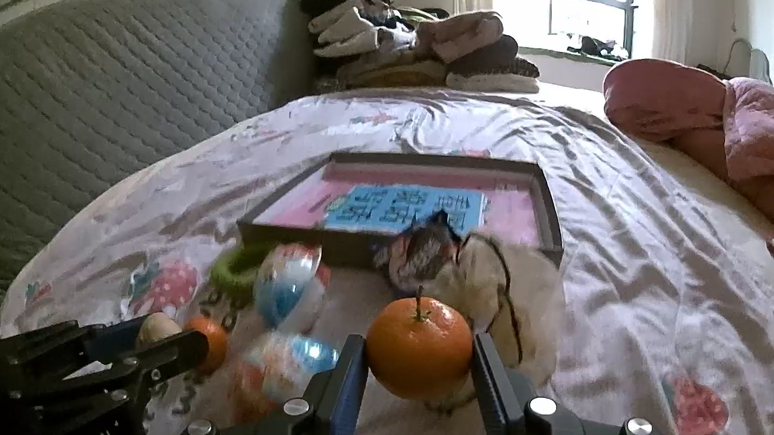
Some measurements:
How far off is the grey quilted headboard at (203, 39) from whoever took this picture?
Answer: Roughly 0.70 metres.
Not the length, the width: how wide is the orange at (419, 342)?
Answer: Roughly 0.04 metres.
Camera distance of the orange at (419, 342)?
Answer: Roughly 0.11 metres.
